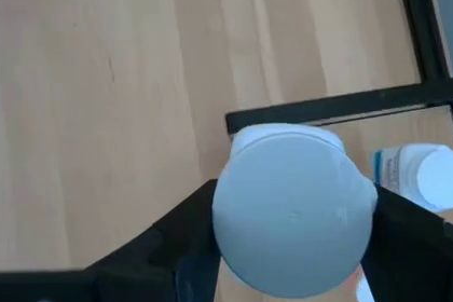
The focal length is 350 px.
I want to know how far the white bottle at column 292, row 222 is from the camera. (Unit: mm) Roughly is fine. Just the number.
83
